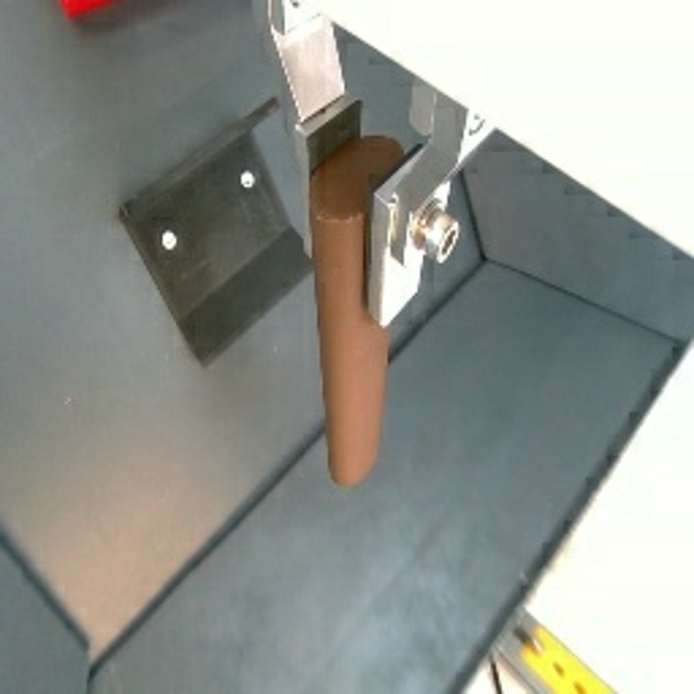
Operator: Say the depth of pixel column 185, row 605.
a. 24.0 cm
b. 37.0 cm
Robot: b. 37.0 cm
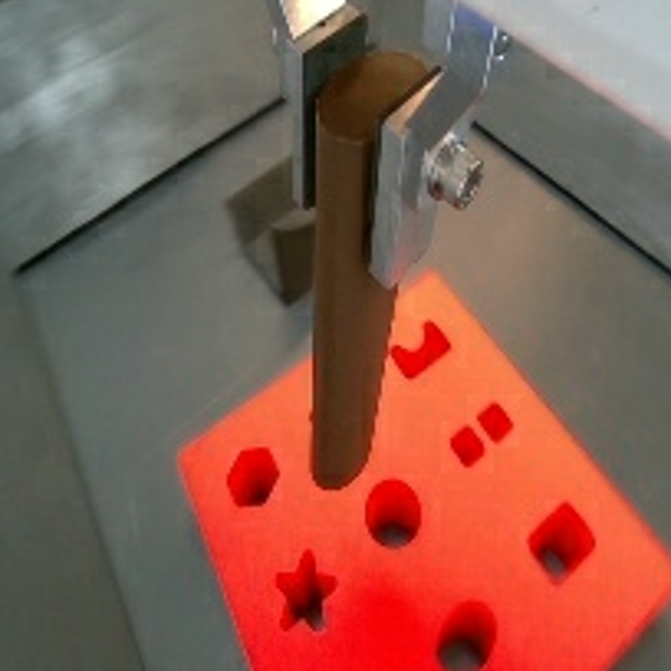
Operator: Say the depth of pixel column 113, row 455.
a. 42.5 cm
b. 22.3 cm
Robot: a. 42.5 cm
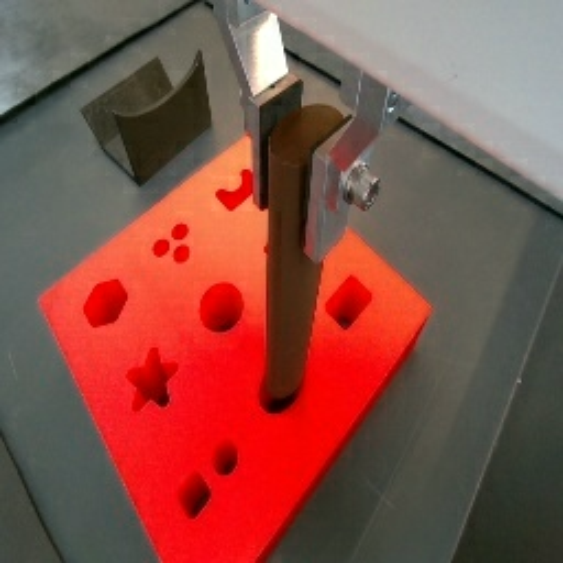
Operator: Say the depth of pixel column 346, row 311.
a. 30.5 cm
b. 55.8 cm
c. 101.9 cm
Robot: a. 30.5 cm
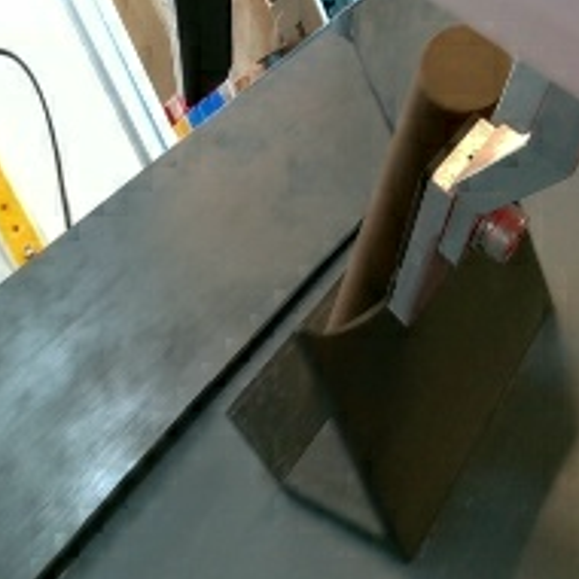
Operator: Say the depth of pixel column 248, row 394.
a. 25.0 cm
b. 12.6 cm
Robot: a. 25.0 cm
